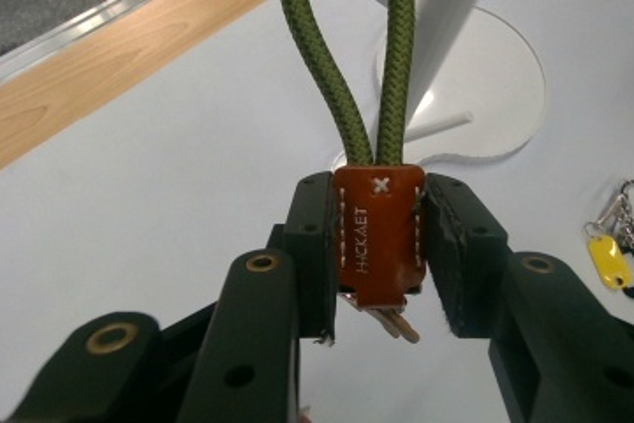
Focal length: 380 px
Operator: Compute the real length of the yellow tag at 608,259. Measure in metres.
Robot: 0.051 m
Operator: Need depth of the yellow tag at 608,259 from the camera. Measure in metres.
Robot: 0.331 m
